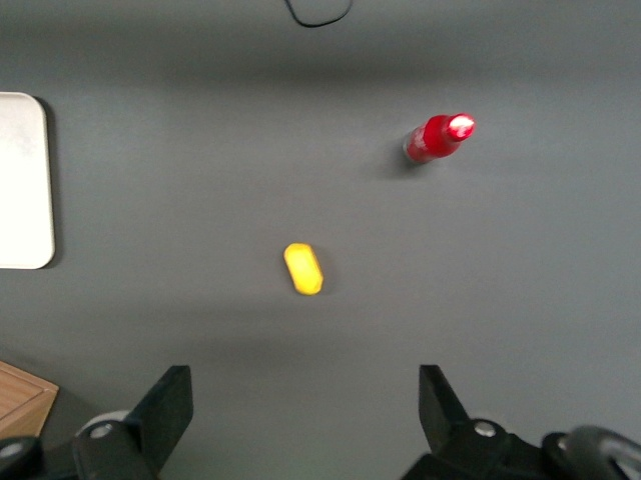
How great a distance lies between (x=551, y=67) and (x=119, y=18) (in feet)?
2.090

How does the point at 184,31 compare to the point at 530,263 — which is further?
the point at 530,263

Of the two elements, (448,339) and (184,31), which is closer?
(184,31)

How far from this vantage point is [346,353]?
62.2 centimetres

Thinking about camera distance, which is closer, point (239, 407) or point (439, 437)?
point (439, 437)

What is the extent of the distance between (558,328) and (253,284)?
494mm

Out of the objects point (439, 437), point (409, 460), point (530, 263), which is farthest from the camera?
point (409, 460)

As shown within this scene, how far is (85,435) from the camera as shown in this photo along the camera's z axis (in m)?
0.096

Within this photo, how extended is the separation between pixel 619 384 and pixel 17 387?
0.958 metres

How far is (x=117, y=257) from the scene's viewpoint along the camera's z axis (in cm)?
60.2

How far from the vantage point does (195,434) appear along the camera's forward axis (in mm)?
640

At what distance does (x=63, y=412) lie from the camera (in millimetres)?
635

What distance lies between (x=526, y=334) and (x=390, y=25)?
52.3 centimetres

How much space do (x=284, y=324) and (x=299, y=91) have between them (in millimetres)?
359

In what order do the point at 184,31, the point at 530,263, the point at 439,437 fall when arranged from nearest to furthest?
the point at 439,437 → the point at 184,31 → the point at 530,263

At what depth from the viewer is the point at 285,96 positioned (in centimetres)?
57.1

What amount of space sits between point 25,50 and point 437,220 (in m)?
0.661

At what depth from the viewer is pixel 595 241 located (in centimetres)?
59.9

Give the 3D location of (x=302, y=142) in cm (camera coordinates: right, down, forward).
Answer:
(-3.3, -14.7, 57.9)

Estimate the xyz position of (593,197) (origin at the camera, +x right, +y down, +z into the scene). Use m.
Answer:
(0.414, -0.067, 0.590)

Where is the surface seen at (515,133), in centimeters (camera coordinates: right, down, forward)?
(28.6, -16.2, 57.8)

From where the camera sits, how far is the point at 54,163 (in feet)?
1.911

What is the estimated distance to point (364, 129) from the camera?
1.893 feet
